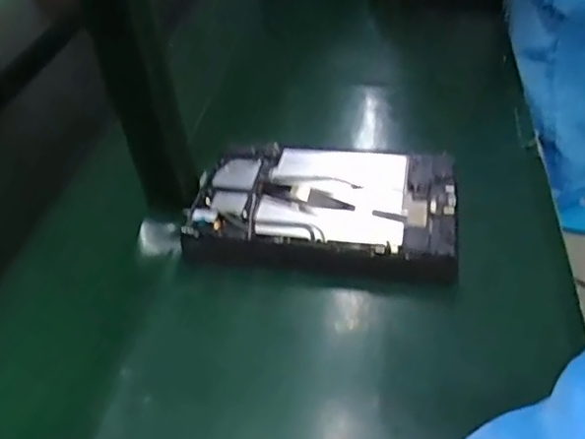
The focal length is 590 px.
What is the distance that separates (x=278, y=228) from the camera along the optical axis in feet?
1.739

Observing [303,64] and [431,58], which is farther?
[303,64]

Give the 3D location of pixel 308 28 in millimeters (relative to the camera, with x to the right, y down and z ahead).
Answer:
(31, -365, 1129)

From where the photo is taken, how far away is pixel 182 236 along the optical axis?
542 mm

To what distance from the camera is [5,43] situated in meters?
1.358

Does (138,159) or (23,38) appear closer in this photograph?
(138,159)

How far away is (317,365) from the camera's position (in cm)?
52.5

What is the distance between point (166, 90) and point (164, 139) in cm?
4.8

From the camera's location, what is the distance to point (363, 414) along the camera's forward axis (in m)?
0.524

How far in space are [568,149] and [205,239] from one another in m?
0.610

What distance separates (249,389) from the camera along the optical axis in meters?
0.522

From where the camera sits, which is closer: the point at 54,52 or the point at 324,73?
the point at 54,52

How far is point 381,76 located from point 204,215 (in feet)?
1.981

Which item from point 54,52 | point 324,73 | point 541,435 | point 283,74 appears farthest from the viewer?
point 283,74

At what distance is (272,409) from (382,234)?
182mm

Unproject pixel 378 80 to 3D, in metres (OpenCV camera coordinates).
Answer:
(0.153, -0.248, 1.055)

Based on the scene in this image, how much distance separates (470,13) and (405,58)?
13.9 centimetres

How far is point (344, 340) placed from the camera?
52.3 cm

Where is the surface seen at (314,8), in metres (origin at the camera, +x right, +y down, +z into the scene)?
(0.042, -0.399, 1.121)

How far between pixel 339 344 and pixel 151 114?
26.2 cm

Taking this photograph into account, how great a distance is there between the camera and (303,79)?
1.261m

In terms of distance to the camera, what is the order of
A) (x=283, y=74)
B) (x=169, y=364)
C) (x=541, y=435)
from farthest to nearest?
(x=283, y=74) > (x=169, y=364) > (x=541, y=435)

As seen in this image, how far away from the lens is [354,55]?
106.4 centimetres
